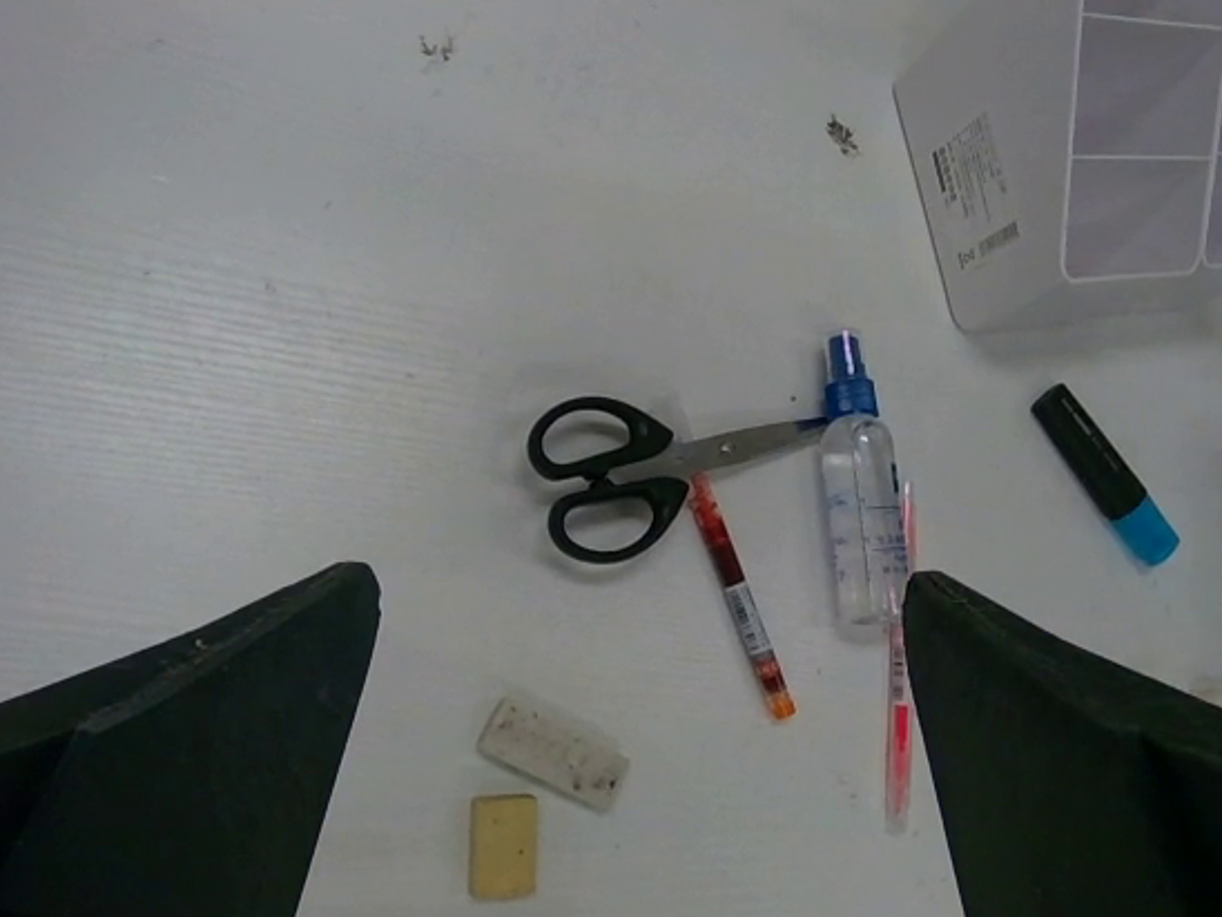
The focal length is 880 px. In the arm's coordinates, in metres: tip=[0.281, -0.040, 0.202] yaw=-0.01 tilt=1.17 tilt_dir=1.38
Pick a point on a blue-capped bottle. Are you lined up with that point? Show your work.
Blue-capped bottle: pixel (861, 503)
Where the gripper would land if lowered vertically: (446, 646)
Offset right in the image ≈ 0.165 m
Offset up in the image ≈ 0.064 m
Image right, in the arm's axes = (cos(yaw), sin(yaw)) = (cos(-0.01), sin(-0.01)) = (1.000, -0.010)
Image up, in the arm's axes = (-sin(yaw), cos(yaw)) = (0.010, 1.000)
Move = offset right · image right + offset up · image up = 0.165 · (1.000, -0.010) + 0.064 · (0.010, 1.000) = (0.166, 0.062) m
Target = tip + move = (0.281, -0.040) + (0.166, 0.062) = (0.447, 0.022) m
Length of the move = √(0.166² + 0.062²) = 0.177 m
Lined up (within 0.02 m)? 0.177 ≥ 0.02, so no
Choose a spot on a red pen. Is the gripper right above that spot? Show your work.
Red pen: pixel (739, 594)
Where the gripper would land if lowered vertically: (446, 646)
Offset right in the image ≈ 0.116 m
Offset up in the image ≈ 0.024 m
Image right, in the arm's axes = (cos(yaw), sin(yaw)) = (cos(-0.01), sin(-0.01)) = (1.000, -0.010)
Image up, in the arm's axes = (-sin(yaw), cos(yaw)) = (0.010, 1.000)
Move = offset right · image right + offset up · image up = 0.116 · (1.000, -0.010) + 0.024 · (0.010, 1.000) = (0.116, 0.023) m
Target = tip + move = (0.281, -0.040) + (0.116, 0.023) = (0.397, -0.017) m
Length of the move = √(0.116² + 0.023²) = 0.118 m
Lined up (within 0.02 m)? 0.118 ≥ 0.02, so no
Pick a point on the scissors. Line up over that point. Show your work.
Scissors: pixel (609, 478)
Where the gripper would land if lowered vertically: (446, 646)
Offset right in the image ≈ 0.054 m
Offset up in the image ≈ 0.065 m
Image right, in the arm's axes = (cos(yaw), sin(yaw)) = (cos(-0.01), sin(-0.01)) = (1.000, -0.010)
Image up, in the arm's axes = (-sin(yaw), cos(yaw)) = (0.010, 1.000)
Move = offset right · image right + offset up · image up = 0.054 · (1.000, -0.010) + 0.065 · (0.010, 1.000) = (0.055, 0.064) m
Target = tip + move = (0.281, -0.040) + (0.055, 0.064) = (0.336, 0.024) m
Length of the move = √(0.055² + 0.064²) = 0.084 m
Already lined up (within 0.02 m)? 0.084 ≥ 0.02, so no
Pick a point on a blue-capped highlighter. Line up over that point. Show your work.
Blue-capped highlighter: pixel (1104, 474)
Where the gripper would land if lowered vertically: (446, 646)
Offset right in the image ≈ 0.318 m
Offset up in the image ≈ 0.093 m
Image right, in the arm's axes = (cos(yaw), sin(yaw)) = (cos(-0.01), sin(-0.01)) = (1.000, -0.010)
Image up, in the arm's axes = (-sin(yaw), cos(yaw)) = (0.010, 1.000)
Move = offset right · image right + offset up · image up = 0.318 · (1.000, -0.010) + 0.093 · (0.010, 1.000) = (0.319, 0.090) m
Target = tip + move = (0.281, -0.040) + (0.319, 0.090) = (0.600, 0.050) m
Length of the move = √(0.319² + 0.090²) = 0.331 m
Already lined up (within 0.02 m)? 0.331 ≥ 0.02, so no
